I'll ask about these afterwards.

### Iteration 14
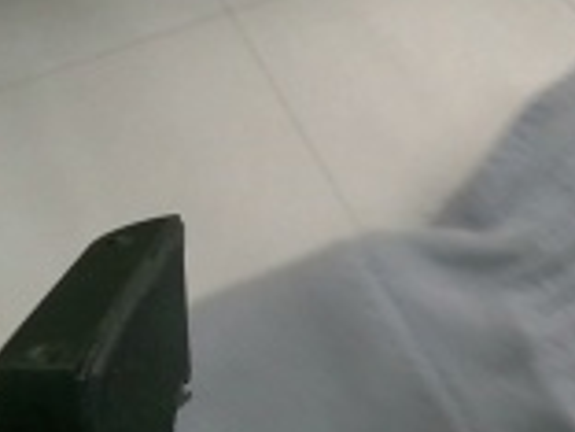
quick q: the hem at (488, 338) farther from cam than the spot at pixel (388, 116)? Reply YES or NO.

NO.

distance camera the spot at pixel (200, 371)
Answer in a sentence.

The spot at pixel (200, 371) appears at a camera distance of 17.7 centimeters.

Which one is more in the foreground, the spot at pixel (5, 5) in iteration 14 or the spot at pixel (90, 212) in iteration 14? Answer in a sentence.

Between the spot at pixel (5, 5) in iteration 14 and the spot at pixel (90, 212) in iteration 14, the lens is nearest to the spot at pixel (90, 212) in iteration 14.

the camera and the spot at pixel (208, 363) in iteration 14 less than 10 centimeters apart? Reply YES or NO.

NO.


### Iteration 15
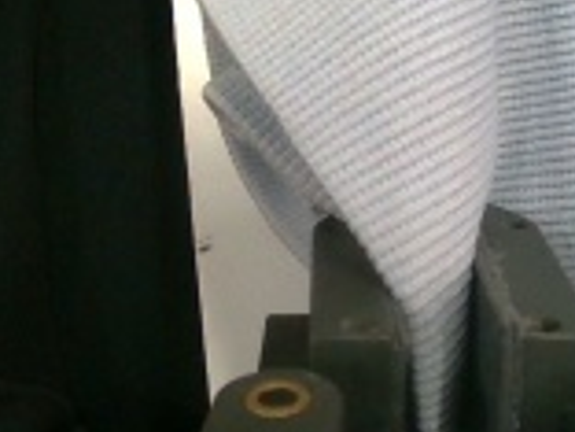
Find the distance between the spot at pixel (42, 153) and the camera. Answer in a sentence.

From the viewpoint of this photo, the spot at pixel (42, 153) is 26.1 centimeters away.

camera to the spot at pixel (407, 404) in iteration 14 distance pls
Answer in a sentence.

Looking through the camera, the spot at pixel (407, 404) in iteration 14 is about 16.1 centimeters away.


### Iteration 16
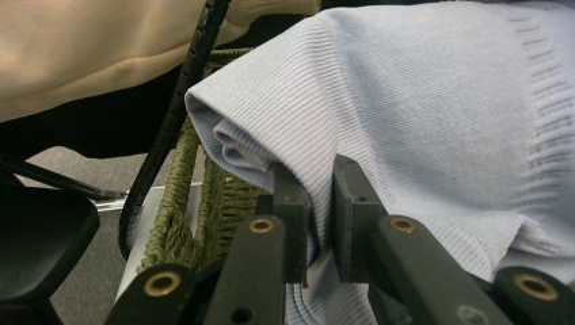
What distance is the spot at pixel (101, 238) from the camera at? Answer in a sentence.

Along the camera's viewing axis, the spot at pixel (101, 238) is 105.9 centimeters out.

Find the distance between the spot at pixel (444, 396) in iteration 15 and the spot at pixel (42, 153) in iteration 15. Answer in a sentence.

Measured point to point, the spot at pixel (444, 396) in iteration 15 and the spot at pixel (42, 153) in iteration 15 are 20.2 centimeters apart.

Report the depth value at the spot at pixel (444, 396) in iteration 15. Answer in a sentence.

From the lens, the spot at pixel (444, 396) in iteration 15 is about 8.7 centimeters away.

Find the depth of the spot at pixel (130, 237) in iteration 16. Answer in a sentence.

Looking through the camera, the spot at pixel (130, 237) in iteration 16 is about 26.5 centimeters away.

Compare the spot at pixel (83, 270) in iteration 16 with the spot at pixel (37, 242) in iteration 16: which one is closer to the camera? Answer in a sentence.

The spot at pixel (83, 270) in iteration 16 and the spot at pixel (37, 242) in iteration 16 differ in depth, and the closer of them is the spot at pixel (37, 242) in iteration 16.

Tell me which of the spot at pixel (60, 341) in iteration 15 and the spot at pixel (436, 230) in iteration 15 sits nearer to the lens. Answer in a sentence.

Of the spot at pixel (60, 341) in iteration 15 and the spot at pixel (436, 230) in iteration 15, nearest the camera position is the spot at pixel (436, 230) in iteration 15.

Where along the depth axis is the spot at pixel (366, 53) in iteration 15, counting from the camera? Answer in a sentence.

Measured from the camera, the spot at pixel (366, 53) in iteration 15 is 9.1 centimeters away.

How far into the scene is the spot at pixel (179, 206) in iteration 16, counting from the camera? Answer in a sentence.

The range from the camera to the spot at pixel (179, 206) in iteration 16 is 15.2 centimeters.

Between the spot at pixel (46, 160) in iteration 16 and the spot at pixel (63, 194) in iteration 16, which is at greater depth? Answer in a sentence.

Of the spot at pixel (46, 160) in iteration 16 and the spot at pixel (63, 194) in iteration 16, the one with the larger depth is the spot at pixel (46, 160) in iteration 16.

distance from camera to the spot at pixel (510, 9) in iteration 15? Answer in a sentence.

In camera coordinates, the spot at pixel (510, 9) in iteration 15 has a depth of 9.9 centimeters.

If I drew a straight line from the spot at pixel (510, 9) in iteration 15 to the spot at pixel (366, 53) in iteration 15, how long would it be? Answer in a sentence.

The spot at pixel (510, 9) in iteration 15 and the spot at pixel (366, 53) in iteration 15 are 2.2 centimeters apart.

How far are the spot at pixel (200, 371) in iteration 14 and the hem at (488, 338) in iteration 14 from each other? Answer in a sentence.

In the real scene, the spot at pixel (200, 371) in iteration 14 and the hem at (488, 338) in iteration 14 are separated by 6.3 centimeters, point to point.

